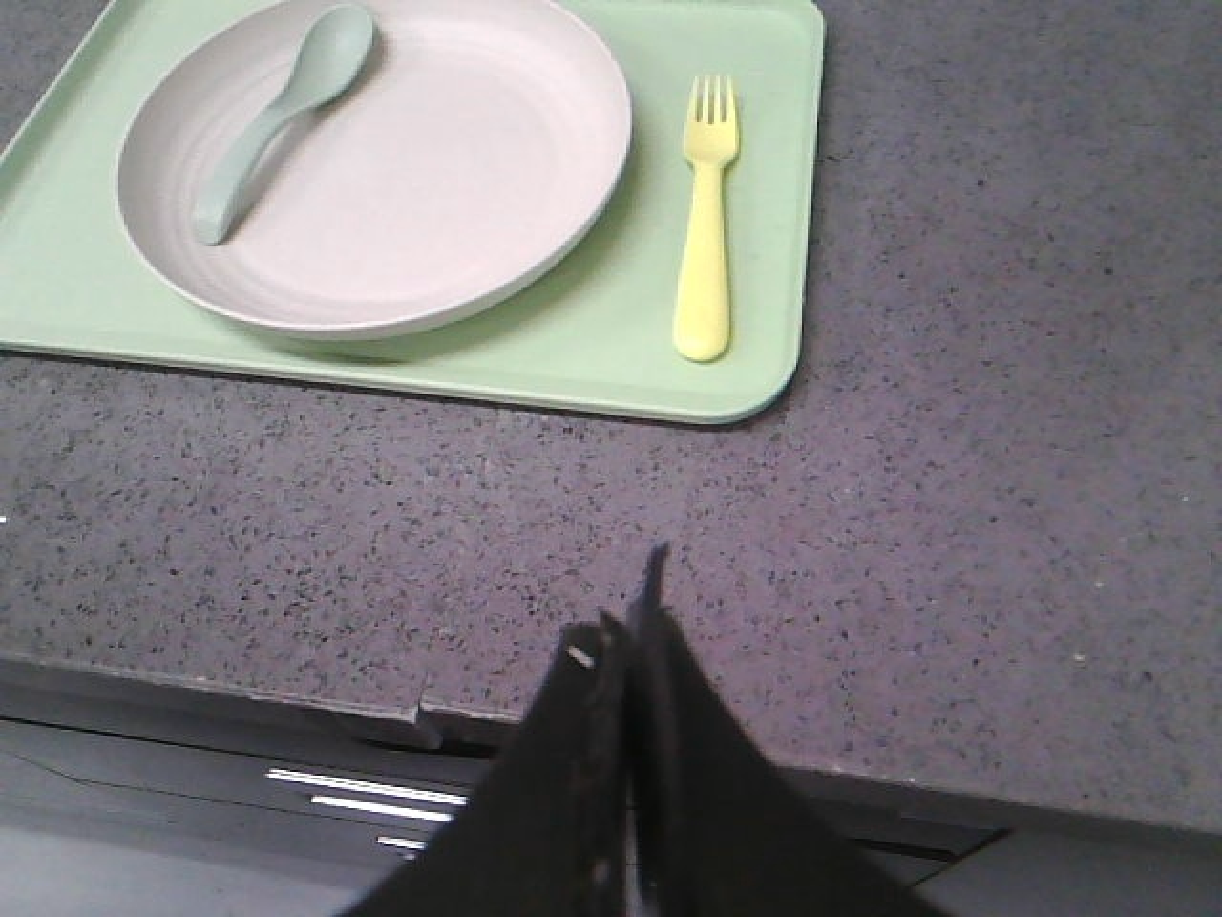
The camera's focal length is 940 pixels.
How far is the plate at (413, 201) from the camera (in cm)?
41.0
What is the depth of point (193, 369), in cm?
38.9
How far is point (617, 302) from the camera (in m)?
0.39
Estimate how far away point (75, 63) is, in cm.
48.5
